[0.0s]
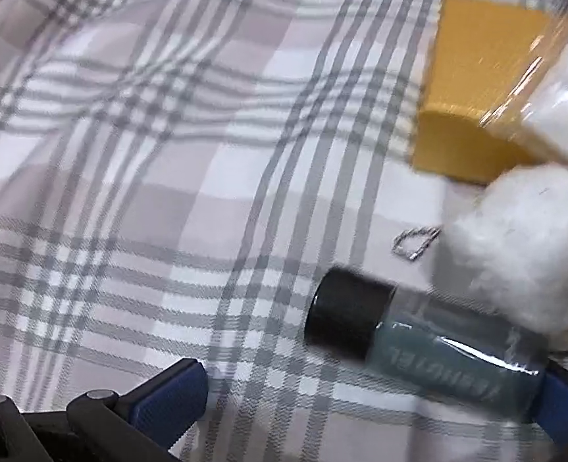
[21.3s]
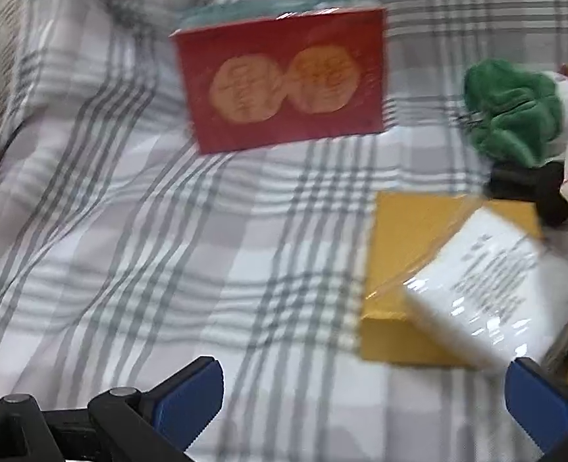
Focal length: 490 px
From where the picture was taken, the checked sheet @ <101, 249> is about 280 mm away.
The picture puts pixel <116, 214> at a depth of 301 mm.
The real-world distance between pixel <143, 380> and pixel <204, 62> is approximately 200 mm.
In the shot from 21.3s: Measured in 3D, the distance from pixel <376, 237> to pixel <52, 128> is 249 mm.
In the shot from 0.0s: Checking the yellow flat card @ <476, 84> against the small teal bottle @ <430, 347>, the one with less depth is the small teal bottle.
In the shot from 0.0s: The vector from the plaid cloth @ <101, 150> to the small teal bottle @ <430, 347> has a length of 156 mm.
